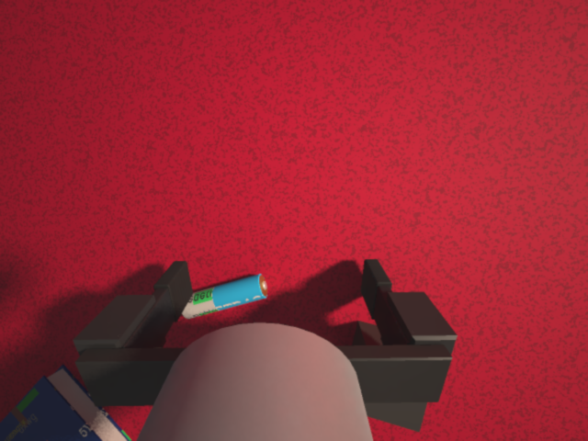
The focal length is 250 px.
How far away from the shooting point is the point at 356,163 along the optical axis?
0.484 ft

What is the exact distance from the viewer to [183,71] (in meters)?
0.16

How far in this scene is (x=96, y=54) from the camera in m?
0.16

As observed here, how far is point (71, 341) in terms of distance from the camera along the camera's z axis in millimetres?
173

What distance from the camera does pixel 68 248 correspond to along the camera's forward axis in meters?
0.17

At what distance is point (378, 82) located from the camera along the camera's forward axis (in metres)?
0.14

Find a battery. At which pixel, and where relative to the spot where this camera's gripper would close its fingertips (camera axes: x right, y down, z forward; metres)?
[226, 296], offset (-0.029, 0.011, 0.000)

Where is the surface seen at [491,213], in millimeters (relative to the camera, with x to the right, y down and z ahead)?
(109, -4, 140)

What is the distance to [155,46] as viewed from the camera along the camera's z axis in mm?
159

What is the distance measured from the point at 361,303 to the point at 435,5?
0.567 ft

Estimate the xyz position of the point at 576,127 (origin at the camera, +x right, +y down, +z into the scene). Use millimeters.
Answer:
(150, -50, 134)

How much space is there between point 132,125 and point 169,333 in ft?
0.45

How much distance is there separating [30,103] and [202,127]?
0.12 metres

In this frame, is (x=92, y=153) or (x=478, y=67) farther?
(x=92, y=153)

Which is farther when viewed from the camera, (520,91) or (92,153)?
(92,153)

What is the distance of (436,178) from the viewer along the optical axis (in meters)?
0.14

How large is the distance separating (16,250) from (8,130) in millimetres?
83
